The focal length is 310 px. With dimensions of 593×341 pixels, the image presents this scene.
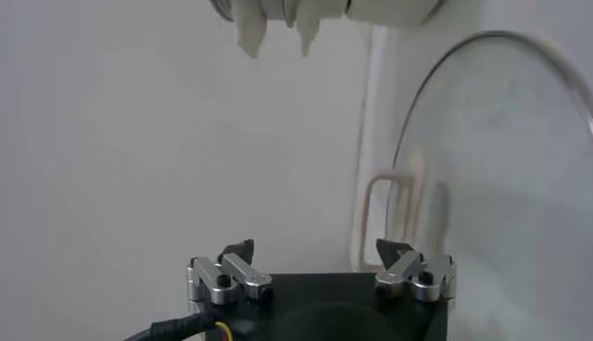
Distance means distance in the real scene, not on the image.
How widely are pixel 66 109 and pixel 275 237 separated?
551 millimetres

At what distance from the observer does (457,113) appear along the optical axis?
245 millimetres

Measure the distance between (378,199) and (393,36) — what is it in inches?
9.68

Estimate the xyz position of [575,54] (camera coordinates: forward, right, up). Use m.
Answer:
(0.144, 0.132, 0.057)

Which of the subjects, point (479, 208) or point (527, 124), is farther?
point (479, 208)

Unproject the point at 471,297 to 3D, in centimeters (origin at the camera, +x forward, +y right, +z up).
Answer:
(20.9, 11.9, -8.6)

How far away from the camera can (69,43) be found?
65.5cm

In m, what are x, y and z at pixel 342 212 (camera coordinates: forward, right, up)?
(0.675, 0.095, -0.087)

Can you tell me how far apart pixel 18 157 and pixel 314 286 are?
0.85 meters

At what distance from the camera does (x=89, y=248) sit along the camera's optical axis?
71.2 cm

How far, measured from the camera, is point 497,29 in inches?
7.96

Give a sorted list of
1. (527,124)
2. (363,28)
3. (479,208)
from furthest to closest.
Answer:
(363,28)
(479,208)
(527,124)

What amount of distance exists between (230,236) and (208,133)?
236 millimetres

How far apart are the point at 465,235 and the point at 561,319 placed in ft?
0.28

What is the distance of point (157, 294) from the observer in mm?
717

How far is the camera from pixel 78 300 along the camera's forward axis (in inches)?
28.70

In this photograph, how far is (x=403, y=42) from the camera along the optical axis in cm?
40.0

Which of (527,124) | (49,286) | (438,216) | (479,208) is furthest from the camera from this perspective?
(49,286)

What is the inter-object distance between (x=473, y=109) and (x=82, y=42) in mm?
775

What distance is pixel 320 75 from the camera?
0.64 m

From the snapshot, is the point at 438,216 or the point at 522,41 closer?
the point at 522,41

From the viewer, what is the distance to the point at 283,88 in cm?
64.6
